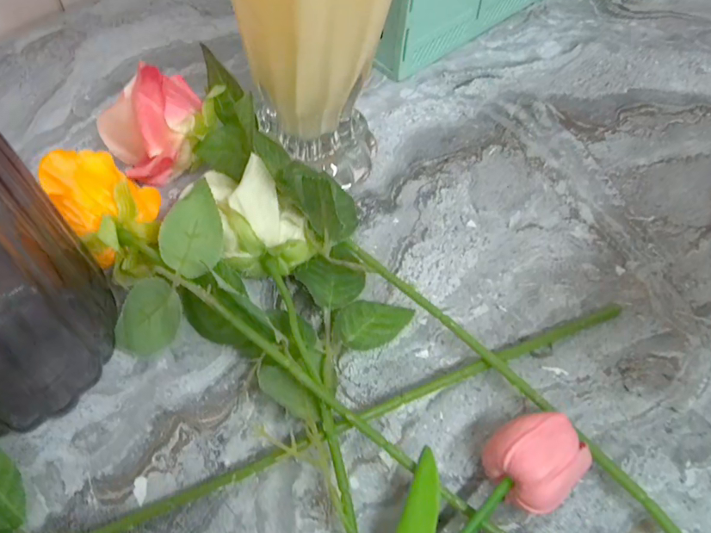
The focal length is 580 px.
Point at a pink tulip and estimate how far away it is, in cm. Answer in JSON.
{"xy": [145, 126], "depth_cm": 33.8}
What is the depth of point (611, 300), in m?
0.32
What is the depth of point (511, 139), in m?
0.39
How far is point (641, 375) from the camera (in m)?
0.30
